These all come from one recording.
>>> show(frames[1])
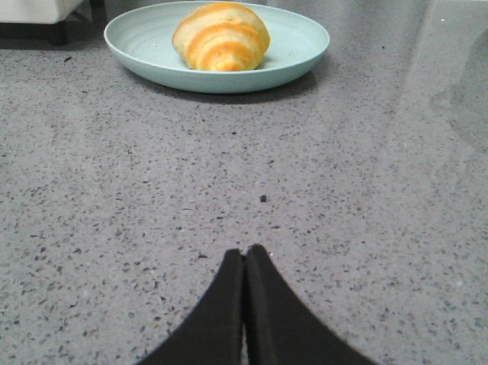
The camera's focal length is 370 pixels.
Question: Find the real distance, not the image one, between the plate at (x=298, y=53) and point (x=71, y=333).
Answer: around 315 millimetres

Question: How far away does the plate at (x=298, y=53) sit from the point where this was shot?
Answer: around 372 millimetres

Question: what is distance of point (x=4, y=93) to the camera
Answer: around 286 millimetres

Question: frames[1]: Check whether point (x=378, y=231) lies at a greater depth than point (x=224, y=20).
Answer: no

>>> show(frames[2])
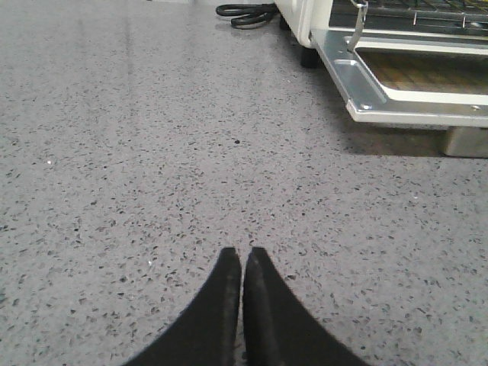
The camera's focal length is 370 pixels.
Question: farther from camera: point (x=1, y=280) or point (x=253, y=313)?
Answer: point (x=1, y=280)

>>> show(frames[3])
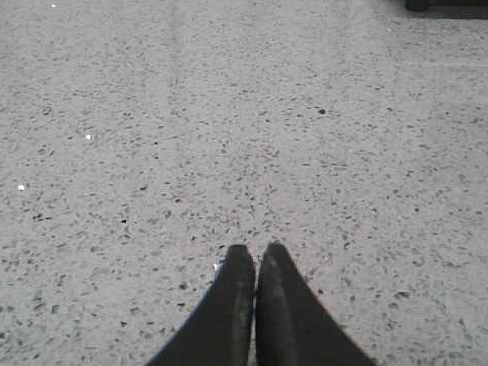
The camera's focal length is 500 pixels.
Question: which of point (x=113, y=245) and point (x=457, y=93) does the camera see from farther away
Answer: point (x=457, y=93)

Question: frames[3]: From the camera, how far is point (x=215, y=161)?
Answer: around 225 millimetres

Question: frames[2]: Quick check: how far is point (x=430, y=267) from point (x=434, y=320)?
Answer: around 29 millimetres

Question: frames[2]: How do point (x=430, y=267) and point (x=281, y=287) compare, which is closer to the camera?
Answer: point (x=281, y=287)

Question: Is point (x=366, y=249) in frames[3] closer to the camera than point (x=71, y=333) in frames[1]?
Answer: no

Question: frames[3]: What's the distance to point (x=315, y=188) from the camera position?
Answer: around 210 millimetres

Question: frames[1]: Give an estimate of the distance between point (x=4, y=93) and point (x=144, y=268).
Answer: around 212 millimetres

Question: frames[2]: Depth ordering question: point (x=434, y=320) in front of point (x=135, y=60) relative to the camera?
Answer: yes

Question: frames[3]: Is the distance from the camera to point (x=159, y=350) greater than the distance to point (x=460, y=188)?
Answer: no

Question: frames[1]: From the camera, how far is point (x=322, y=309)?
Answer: around 152 millimetres

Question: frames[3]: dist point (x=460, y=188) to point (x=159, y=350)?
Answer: around 136 millimetres

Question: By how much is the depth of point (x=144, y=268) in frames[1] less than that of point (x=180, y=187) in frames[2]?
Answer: 51 millimetres

